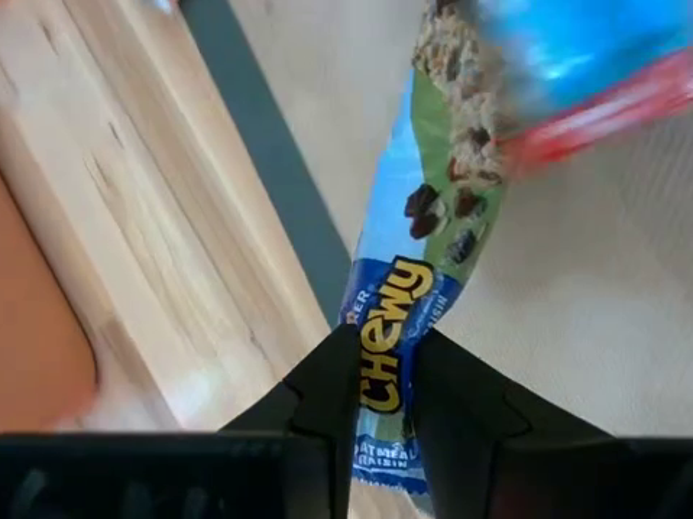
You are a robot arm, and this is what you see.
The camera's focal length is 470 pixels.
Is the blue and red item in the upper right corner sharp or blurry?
Blurry
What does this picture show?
A black gripper holds a Chewy oatmeal raisin bar in its wrapper above a light wood-grain surface, with a blurry blue and red item nearby.
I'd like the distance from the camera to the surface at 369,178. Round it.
Roughly 18 cm.
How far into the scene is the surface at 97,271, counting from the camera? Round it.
I'd say 30 cm.
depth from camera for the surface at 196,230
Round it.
24 cm.
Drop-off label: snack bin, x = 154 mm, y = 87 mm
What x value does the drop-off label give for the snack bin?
154 mm
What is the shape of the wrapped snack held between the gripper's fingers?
It is long and narrow, like a flat strip.
